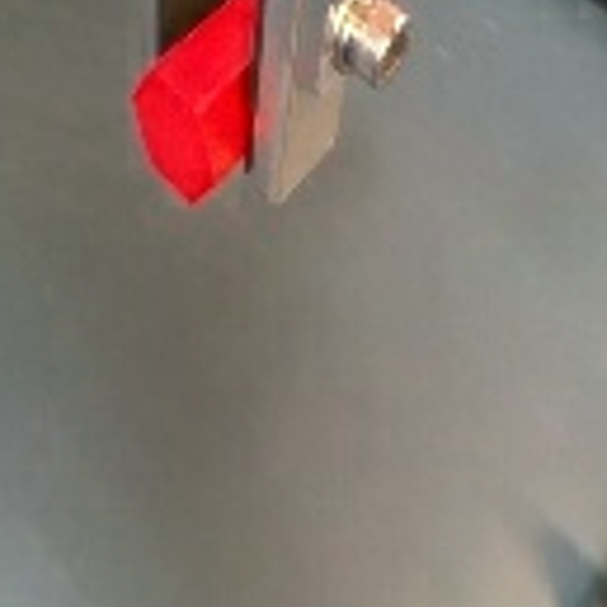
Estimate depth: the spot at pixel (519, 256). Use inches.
9.8in.

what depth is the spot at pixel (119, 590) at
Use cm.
17.7cm.

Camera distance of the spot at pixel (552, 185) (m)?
0.263m.

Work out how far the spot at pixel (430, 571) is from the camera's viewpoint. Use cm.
19.9cm.

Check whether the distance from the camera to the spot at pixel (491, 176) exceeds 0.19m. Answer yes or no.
Yes.

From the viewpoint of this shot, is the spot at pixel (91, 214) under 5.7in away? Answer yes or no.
No.

